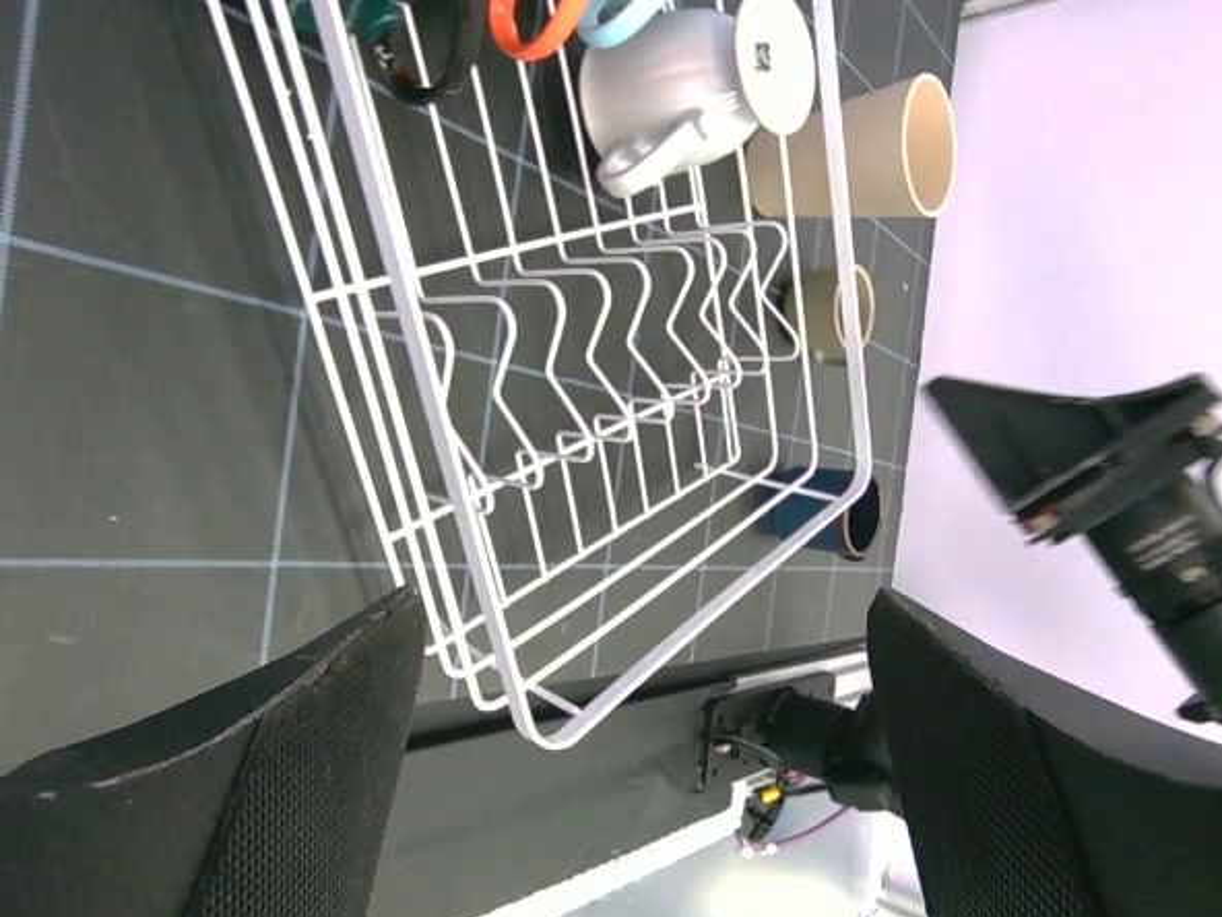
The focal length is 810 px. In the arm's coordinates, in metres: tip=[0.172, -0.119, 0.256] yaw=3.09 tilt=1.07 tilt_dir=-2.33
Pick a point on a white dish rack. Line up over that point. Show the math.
White dish rack: at (566, 542)
Going straight down, the gripper lands at: (143, 487)
Gap right in the image ≈ 0.221 m
Gap up in the image ≈ -0.055 m
Image right, in the arm's axes = (cos(yaw), sin(yaw)) = (cos(3.09), sin(3.09)) = (-0.999, 0.052)
Image up, in the arm's axes = (-sin(yaw), cos(yaw)) = (-0.052, -0.999)
Move = gap right · image right + gap up · image up = 0.221 · (-0.999, 0.052) + (-0.055) · (-0.052, -0.999) = (-0.218, 0.066) m
Target = tip + move = (0.172, -0.119) + (-0.218, 0.066) = (-0.046, -0.053) m
Length of the move = √((-0.218)² + 0.066²) = 0.228 m
Lined up before the move (within 0.02 m)? 0.228 ≥ 0.02, so no
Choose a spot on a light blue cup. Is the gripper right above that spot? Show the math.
Light blue cup: at (599, 29)
Going straight down, the gripper lands at: (143, 487)
Gap right in the image ≈ 0.196 m
Gap up in the image ≈ 0.209 m
Image right, in the arm's axes = (cos(yaw), sin(yaw)) = (cos(3.09), sin(3.09)) = (-0.999, 0.052)
Image up, in the arm's axes = (-sin(yaw), cos(yaw)) = (-0.052, -0.999)
Move = gap right · image right + gap up · image up = 0.196 · (-0.999, 0.052) + 0.209 · (-0.052, -0.999) = (-0.207, -0.199) m
Target = tip + move = (0.172, -0.119) + (-0.207, -0.199) = (-0.035, -0.318) m
Length of the move = √((-0.207)² + (-0.199)²) = 0.287 m
Lined up (within 0.02 m)? 0.287 ≥ 0.02, so no
